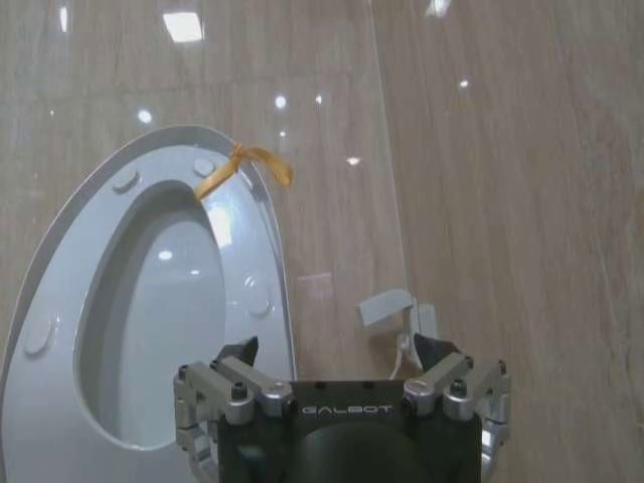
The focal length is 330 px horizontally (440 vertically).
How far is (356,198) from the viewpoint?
815 millimetres

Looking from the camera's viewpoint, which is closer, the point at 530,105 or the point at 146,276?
the point at 530,105

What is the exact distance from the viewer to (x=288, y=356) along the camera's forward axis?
41.9 cm

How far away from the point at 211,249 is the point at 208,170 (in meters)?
0.098

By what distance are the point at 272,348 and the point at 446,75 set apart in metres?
0.409

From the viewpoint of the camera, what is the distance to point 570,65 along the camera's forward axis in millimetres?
293

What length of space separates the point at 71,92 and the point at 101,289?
605 mm

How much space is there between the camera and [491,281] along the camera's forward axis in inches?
17.33

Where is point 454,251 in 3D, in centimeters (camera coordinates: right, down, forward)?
(21.2, 0.7, 53.1)

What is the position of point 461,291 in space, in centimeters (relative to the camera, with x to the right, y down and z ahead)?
(21.8, 5.5, 51.9)

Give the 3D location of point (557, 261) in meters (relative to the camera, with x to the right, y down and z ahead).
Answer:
(0.238, 0.012, 0.329)

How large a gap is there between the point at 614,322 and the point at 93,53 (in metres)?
1.141

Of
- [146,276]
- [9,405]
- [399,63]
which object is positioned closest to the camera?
[9,405]

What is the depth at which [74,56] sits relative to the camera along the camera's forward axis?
0.866m

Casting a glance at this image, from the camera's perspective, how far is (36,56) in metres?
0.859

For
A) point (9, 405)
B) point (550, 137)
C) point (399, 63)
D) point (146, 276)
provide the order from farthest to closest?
point (399, 63)
point (146, 276)
point (9, 405)
point (550, 137)

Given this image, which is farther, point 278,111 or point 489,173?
point 278,111

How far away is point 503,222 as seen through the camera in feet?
1.333

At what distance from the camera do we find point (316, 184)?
0.828 m

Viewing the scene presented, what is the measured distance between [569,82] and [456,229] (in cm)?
24.4

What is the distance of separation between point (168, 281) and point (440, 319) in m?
0.480

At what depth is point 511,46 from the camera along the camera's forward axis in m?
0.363

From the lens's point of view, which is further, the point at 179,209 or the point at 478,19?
the point at 179,209
